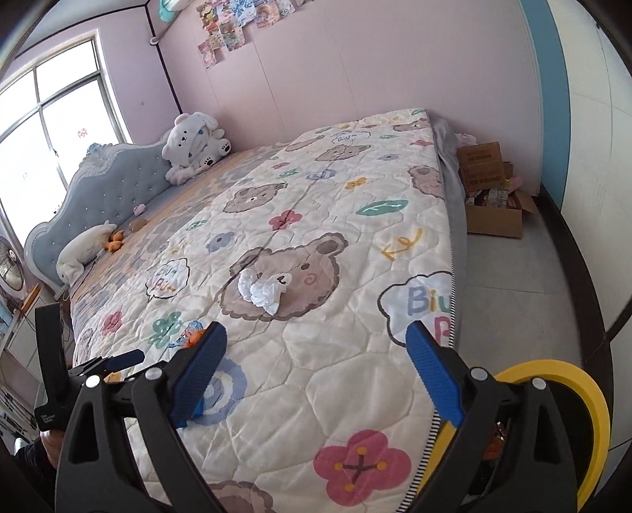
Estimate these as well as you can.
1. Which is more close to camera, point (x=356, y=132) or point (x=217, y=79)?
point (x=356, y=132)
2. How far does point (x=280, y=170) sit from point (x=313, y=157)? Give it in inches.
roughly 6.0in
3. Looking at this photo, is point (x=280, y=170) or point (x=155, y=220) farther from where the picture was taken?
point (x=155, y=220)
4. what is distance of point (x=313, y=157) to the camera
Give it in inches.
roughly 39.2in
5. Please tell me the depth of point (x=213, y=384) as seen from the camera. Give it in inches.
roughly 10.3in
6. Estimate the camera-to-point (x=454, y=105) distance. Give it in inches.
roughly 40.9in
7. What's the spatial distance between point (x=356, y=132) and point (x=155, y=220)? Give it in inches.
roughly 48.6in
